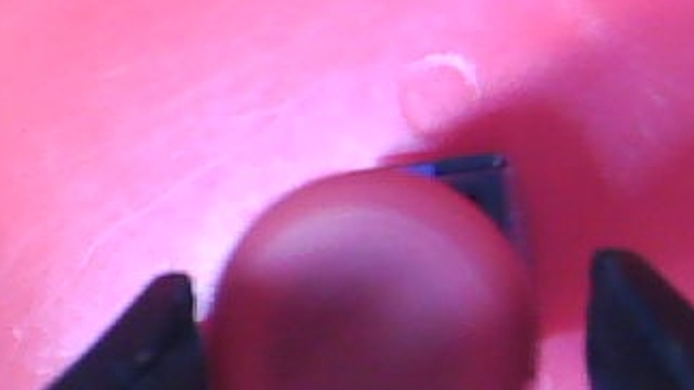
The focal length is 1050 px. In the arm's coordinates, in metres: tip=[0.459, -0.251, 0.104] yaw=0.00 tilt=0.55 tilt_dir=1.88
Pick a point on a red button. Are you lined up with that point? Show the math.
Red button: at (380, 341)
Where the gripper would land: (410, 346)
Gap right in the image ≈ -0.003 m
Gap up in the image ≈ 0.001 m
Image right, in the arm's axes = (cos(yaw), sin(yaw)) = (cos(0.00), sin(0.00)) = (1.000, 0.000)
Image up, in the arm's axes = (-sin(yaw), cos(yaw)) = (0.000, 1.000)
Move = gap right * image right + gap up * image up = -0.003 * (1.000, 0.000) + 0.001 * (0.000, 1.000) = (-0.003, 0.001) m
Target = tip + move = (0.459, -0.251) + (-0.003, 0.001) = (0.456, -0.250) m
Distance to move = sqrt((-0.003)^2 + 0.001^2) = 0.003 m
Lined up (within 0.02 m)? 0.003 < 0.02, so yes
